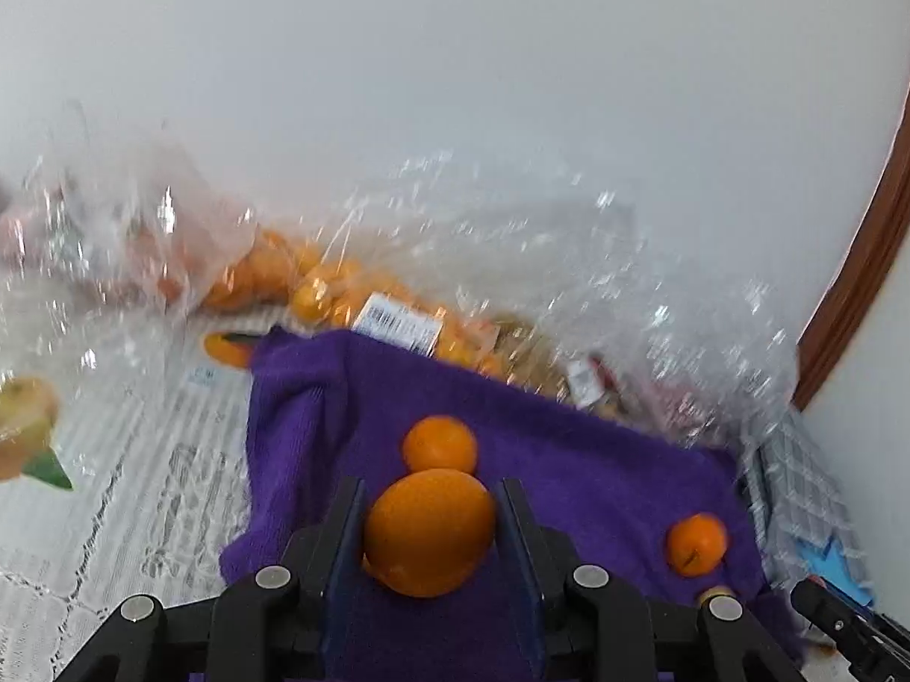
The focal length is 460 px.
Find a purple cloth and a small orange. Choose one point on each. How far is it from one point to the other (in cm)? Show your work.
Purple cloth: pixel (558, 453), depth ≈ 31.1 cm
Small orange: pixel (440, 443), depth ≈ 23.5 cm
Gap in the image plane ≈ 8.7 cm
Depth gap = 31.1 - 23.5 = 7.6 cm
Distance = √(gap in the image plane² + depth gap²) = √(8.7² + 7.6²) = 11.6 cm
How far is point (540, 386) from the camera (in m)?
0.345
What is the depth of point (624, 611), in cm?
6.6
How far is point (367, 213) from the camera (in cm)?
33.6
